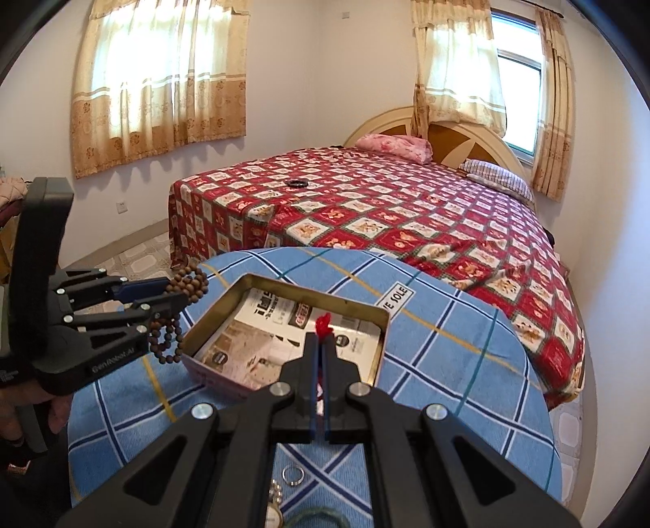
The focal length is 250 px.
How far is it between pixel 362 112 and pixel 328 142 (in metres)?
0.55

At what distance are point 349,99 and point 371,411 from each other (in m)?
2.79

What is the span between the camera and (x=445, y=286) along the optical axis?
377mm

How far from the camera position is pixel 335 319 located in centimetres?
31.6

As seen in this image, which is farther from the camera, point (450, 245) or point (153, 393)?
point (450, 245)

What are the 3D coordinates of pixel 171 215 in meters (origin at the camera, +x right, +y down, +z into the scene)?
(-0.760, -0.317, 1.108)

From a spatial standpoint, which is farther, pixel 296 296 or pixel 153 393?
pixel 296 296

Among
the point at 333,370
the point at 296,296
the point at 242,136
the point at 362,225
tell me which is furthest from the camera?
the point at 242,136

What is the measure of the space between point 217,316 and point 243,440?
0.841 feet

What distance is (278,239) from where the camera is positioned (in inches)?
24.26

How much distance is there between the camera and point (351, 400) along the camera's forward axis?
0.07 meters

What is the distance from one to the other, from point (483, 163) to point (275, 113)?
196.2 cm

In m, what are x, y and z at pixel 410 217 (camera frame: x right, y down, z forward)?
(0.259, -0.166, 0.649)

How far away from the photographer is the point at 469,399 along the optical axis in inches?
8.61

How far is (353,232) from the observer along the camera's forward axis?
0.55m

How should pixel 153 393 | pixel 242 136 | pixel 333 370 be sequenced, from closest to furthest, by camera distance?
pixel 333 370 < pixel 153 393 < pixel 242 136

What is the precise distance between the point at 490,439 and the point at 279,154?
2713mm

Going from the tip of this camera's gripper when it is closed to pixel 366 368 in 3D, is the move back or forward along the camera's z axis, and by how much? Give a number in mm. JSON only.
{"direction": "forward", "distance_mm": 135}

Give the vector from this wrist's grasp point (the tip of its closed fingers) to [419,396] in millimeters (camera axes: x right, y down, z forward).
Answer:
(111, 94, 104)

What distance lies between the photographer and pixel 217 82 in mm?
1424

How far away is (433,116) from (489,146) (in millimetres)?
550

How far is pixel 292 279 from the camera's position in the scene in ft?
1.25

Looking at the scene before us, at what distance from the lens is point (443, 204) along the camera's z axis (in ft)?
2.76

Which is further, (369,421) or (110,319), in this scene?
(110,319)

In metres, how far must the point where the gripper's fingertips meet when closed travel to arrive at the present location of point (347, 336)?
0.18

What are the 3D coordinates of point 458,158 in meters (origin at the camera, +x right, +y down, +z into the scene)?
(1.226, -1.032, 1.733)

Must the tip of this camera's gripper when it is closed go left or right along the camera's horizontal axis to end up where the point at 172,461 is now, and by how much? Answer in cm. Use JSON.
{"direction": "left", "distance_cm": 4.2}
